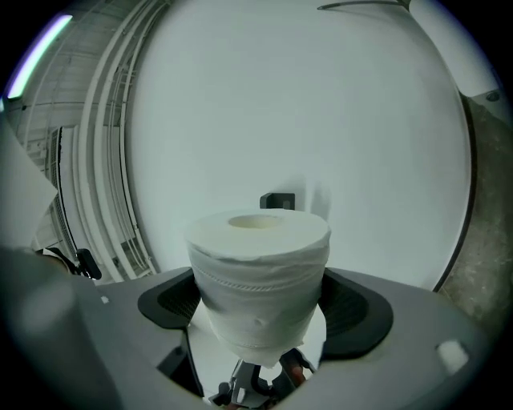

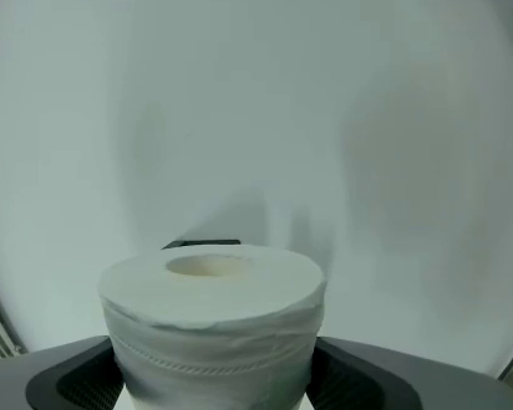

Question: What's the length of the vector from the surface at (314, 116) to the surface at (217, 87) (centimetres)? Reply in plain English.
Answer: Approximately 10.3 centimeters.

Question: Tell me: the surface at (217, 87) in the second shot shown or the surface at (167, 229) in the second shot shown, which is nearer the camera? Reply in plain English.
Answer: The surface at (217, 87) in the second shot shown, I think.

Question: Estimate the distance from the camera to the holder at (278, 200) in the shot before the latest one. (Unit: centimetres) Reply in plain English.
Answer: About 40.5 centimeters from the camera.

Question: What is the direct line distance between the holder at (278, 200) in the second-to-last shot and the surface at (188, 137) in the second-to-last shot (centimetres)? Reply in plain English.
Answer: That's roughly 47.4 centimeters.

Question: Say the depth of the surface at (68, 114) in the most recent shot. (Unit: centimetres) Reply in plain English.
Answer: Estimated at 17.6 centimeters.

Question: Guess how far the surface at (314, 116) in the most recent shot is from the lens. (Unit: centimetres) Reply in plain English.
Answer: Somewhere near 19.6 centimeters.

